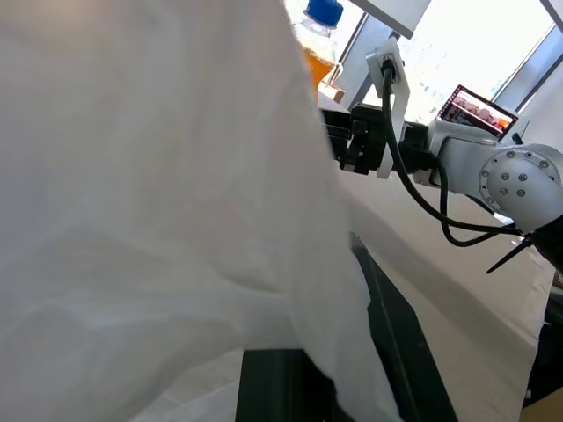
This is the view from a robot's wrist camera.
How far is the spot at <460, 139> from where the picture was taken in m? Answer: That's 0.287 m.
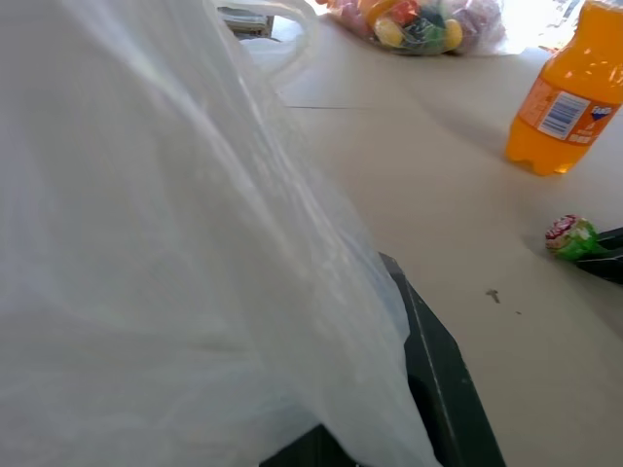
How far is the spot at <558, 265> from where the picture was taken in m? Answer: That's 0.213 m.
